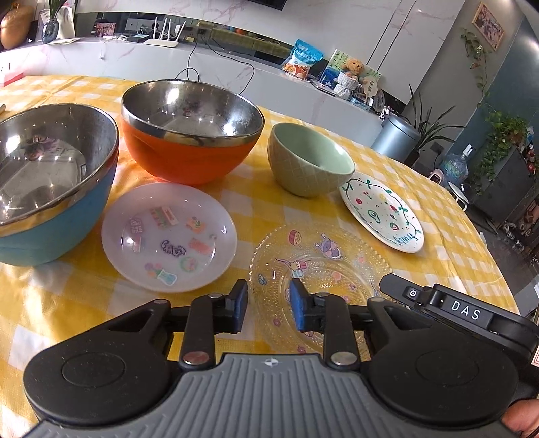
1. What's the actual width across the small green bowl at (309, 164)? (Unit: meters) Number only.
0.079
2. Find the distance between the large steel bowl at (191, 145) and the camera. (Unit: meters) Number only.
0.149
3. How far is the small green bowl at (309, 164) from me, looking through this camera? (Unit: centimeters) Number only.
20.6
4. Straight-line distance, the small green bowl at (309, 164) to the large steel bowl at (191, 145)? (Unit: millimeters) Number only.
101
